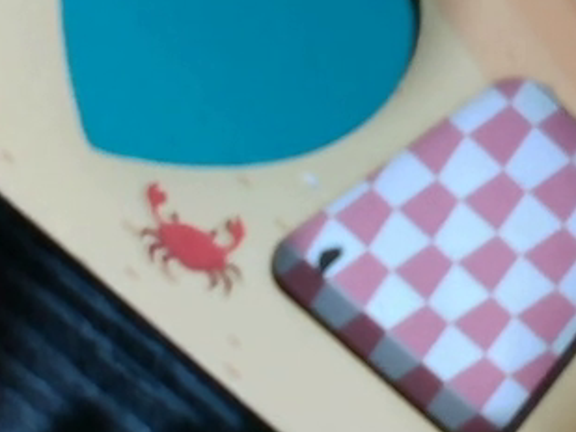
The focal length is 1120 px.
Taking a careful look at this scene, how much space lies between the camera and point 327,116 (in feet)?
0.330

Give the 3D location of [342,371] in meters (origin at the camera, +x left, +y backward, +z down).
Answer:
(-0.006, -0.114, 0.016)

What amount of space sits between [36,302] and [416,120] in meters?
0.046

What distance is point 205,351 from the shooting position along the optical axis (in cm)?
11.4

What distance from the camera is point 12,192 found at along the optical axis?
0.361ft

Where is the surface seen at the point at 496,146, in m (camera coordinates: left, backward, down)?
(-0.020, -0.110, -0.007)

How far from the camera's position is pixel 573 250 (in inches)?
4.40

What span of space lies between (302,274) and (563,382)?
2.8cm

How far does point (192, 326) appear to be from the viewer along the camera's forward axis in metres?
0.113

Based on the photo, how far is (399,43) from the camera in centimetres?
9.9

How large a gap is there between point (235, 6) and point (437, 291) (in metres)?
0.036

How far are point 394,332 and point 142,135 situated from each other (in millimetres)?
33

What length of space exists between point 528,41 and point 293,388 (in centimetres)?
4.1

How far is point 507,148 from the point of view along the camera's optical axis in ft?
0.360

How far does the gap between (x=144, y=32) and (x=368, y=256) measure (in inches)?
1.25

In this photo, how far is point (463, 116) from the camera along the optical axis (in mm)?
110

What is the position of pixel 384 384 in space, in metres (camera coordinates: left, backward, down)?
(-0.010, -0.114, 0.017)

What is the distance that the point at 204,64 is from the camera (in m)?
0.100
